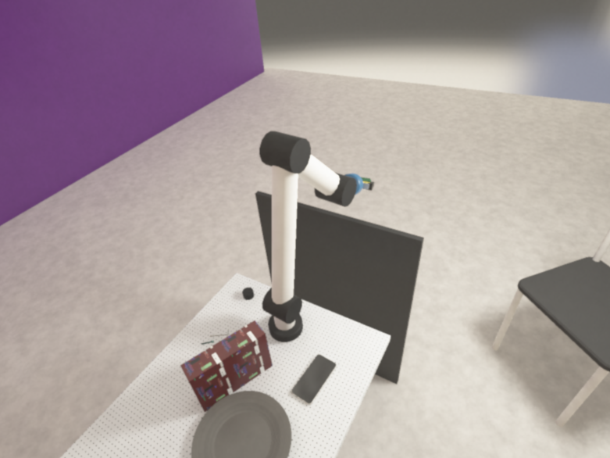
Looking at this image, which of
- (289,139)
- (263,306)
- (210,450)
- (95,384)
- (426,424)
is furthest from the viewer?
(95,384)

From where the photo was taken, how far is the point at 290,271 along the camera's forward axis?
1.06 meters

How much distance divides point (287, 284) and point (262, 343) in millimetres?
175

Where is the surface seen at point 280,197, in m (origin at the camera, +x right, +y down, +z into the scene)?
(-0.063, -0.079, 0.931)

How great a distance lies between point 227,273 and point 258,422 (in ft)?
4.62

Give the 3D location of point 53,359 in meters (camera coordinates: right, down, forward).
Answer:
(-1.312, 0.683, 1.928)

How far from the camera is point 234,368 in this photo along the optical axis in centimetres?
101.0

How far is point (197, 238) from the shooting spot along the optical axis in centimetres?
262.2

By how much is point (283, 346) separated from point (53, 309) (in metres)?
1.76

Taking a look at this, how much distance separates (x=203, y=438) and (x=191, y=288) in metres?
1.37

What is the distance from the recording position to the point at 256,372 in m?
1.08

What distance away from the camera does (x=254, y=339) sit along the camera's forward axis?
100.3 centimetres

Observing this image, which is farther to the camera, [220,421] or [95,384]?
[95,384]

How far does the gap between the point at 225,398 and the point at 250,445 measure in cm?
14.5

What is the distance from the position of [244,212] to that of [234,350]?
1.93 m

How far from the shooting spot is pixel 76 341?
6.595 ft

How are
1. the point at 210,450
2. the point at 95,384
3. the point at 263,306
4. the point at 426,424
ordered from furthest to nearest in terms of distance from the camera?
the point at 95,384 > the point at 426,424 > the point at 263,306 > the point at 210,450

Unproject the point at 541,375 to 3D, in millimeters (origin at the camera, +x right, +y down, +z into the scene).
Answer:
(1082, 670, 1688)

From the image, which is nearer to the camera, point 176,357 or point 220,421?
point 220,421

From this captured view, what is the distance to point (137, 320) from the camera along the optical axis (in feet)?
6.87

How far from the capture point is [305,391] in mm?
1043

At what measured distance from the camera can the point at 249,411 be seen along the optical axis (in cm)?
101.4

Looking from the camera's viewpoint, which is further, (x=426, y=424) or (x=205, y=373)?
(x=426, y=424)
